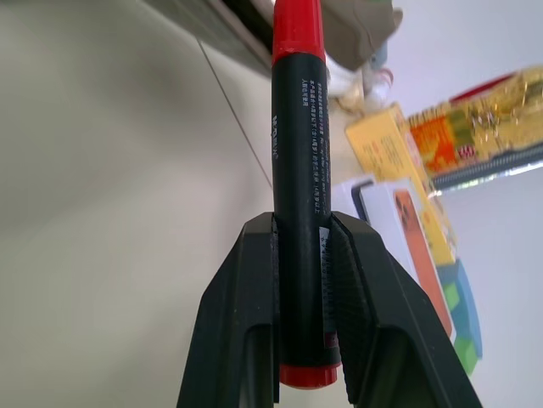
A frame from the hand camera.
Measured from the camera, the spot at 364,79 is 457 millimeters away.
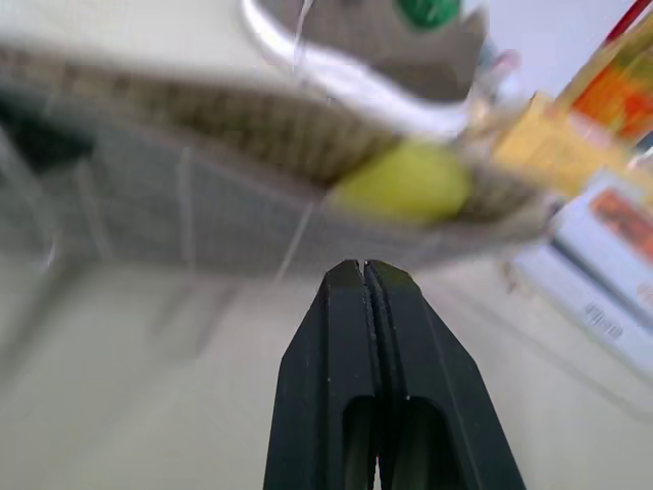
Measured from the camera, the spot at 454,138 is 374 millimeters away.
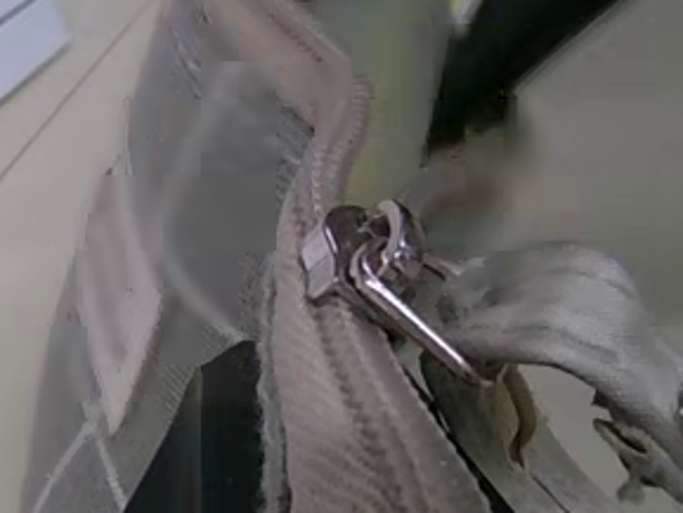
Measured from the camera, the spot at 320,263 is 72 millimeters away.
